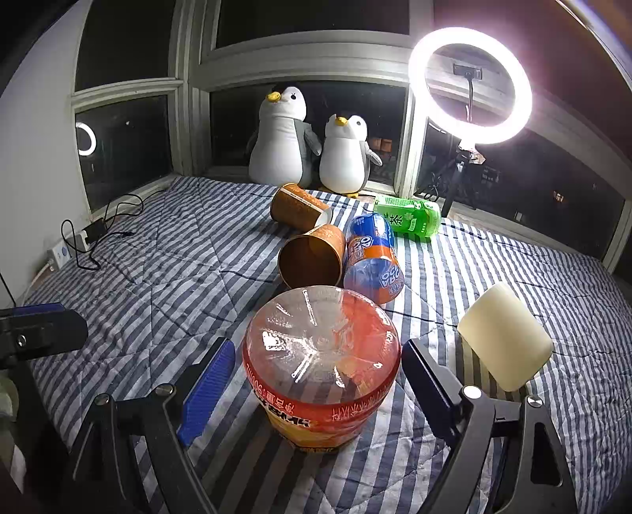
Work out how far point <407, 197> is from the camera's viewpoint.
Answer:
0.597 m
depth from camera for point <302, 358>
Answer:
0.106 m
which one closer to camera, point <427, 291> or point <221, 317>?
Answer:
point <221, 317>
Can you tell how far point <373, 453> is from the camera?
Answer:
0.139 m
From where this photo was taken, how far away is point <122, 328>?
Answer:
0.210 m
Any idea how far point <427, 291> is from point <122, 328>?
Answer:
0.379 m
